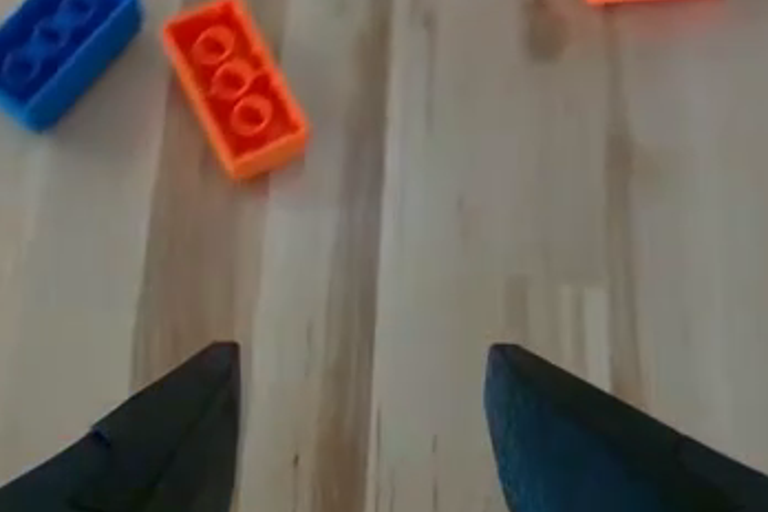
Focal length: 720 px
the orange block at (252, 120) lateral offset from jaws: 32mm left
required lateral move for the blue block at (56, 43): left
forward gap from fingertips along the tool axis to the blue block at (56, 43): 185mm
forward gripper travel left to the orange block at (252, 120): 173mm
